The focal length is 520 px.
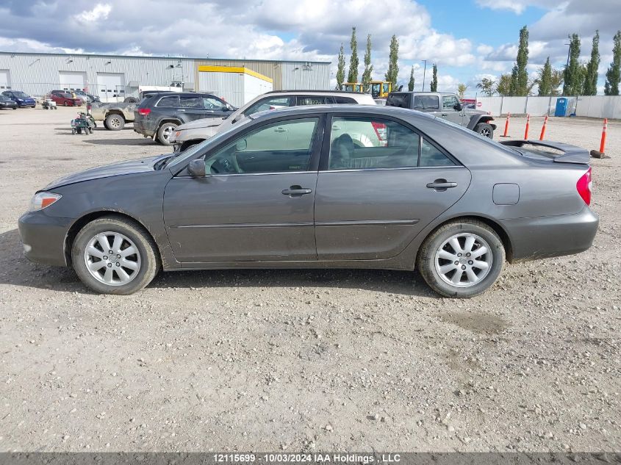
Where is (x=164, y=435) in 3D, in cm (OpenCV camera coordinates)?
(-75, 104, 269)

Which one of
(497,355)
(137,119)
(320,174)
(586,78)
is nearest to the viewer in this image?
(497,355)

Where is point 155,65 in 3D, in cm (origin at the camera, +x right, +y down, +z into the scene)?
(-2158, -2322, 7294)

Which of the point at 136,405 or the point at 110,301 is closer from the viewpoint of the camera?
the point at 136,405

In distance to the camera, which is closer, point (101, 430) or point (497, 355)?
point (101, 430)

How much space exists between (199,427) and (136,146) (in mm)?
15972

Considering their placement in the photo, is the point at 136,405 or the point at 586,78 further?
the point at 586,78

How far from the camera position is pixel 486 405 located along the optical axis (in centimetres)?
296

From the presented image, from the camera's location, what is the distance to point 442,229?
14.3 feet

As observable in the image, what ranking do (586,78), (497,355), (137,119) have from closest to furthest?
(497,355) < (137,119) < (586,78)

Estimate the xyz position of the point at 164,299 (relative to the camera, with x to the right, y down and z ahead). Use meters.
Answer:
(-1.25, 0.57, 4.46)

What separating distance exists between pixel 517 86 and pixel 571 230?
224 feet

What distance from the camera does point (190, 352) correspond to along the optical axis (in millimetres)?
3549

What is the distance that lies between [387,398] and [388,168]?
6.55 feet

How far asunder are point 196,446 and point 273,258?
201 cm

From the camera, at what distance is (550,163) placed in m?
4.44

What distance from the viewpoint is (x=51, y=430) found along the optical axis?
2729 mm

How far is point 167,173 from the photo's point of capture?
4.39 m

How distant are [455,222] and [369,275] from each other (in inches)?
41.3

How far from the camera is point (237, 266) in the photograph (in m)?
4.48

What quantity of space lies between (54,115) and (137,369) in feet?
131

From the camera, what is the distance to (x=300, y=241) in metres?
4.34

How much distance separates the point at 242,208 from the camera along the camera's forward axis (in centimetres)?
427
